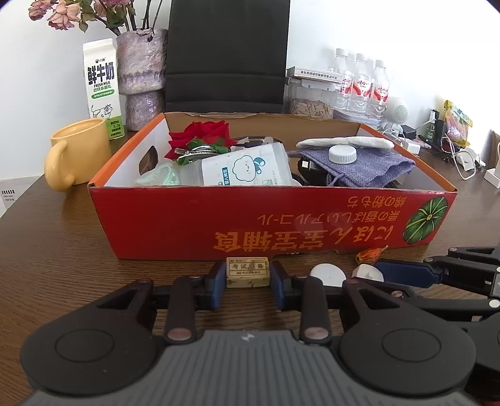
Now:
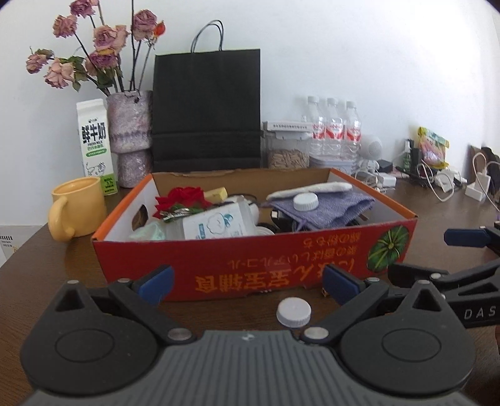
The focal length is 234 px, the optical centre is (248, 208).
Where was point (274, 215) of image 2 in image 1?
[305, 165]
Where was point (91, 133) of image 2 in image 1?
[97, 74]
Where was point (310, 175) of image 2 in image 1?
[341, 127]
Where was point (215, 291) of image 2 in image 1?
[237, 251]
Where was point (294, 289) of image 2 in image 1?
[326, 253]
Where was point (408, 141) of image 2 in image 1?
[433, 111]
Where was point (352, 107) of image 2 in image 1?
[381, 67]
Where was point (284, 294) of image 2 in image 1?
[315, 259]
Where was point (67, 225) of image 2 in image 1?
[66, 171]
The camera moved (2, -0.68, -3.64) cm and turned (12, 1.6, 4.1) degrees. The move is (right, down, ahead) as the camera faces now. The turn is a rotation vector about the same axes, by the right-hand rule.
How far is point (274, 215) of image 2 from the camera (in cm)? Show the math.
Match in image 1: (305, 165)
Lens distortion: small
Corrected for the turn = (305, 165) rotated by (-12, -1.6, -4.1) degrees = (296, 211)
Parallax in x = 296 - 274 = 22 px
Pixels from centre = 296 - 248 = 48 px
Depth = (focal length · move right - pixels from centre · move ahead) / parallax = (234 · 2 - 48 · (-3.64)) / 22 = (468 - (-174.72)) / 22 = 642.72 / 22 = 29.2 cm
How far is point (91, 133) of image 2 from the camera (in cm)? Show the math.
Match in image 1: (97, 74)
Lens distortion: too large to triangulate
Depth by eye ≈ 41.6 cm
